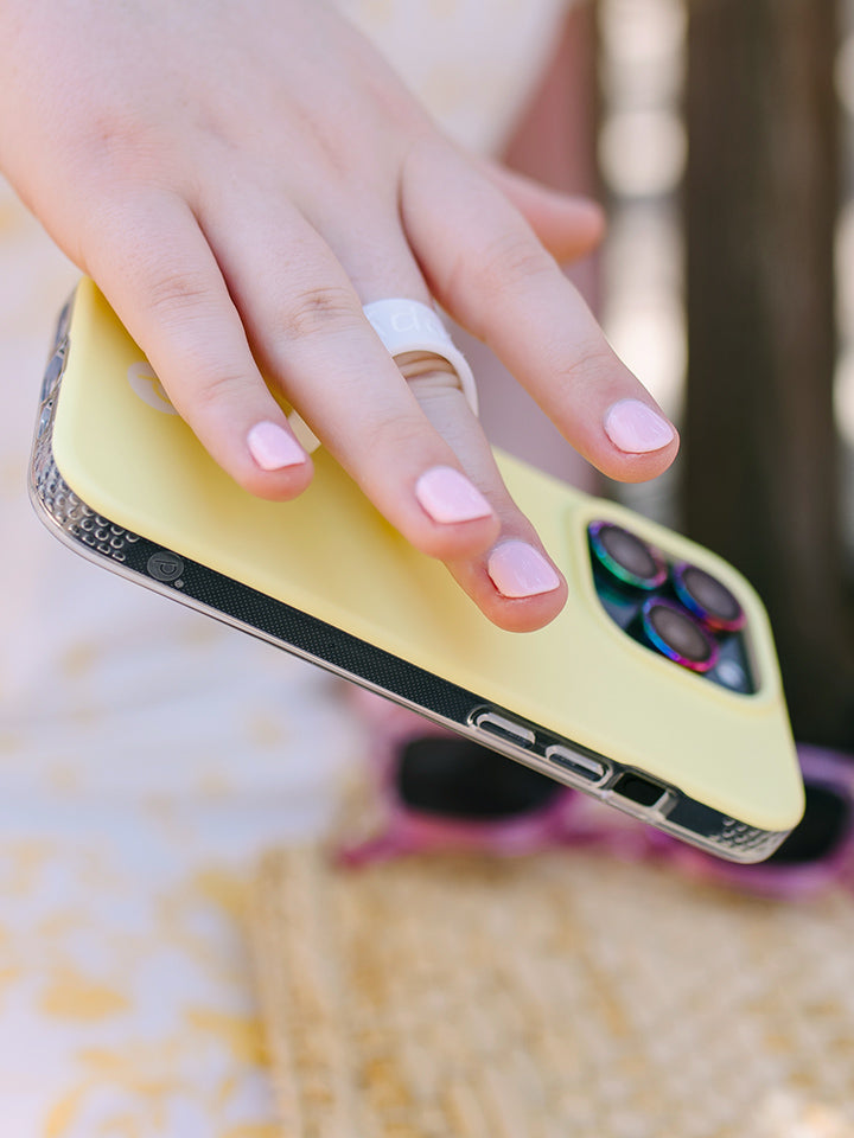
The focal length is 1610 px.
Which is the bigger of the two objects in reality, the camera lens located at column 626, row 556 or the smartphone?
The smartphone
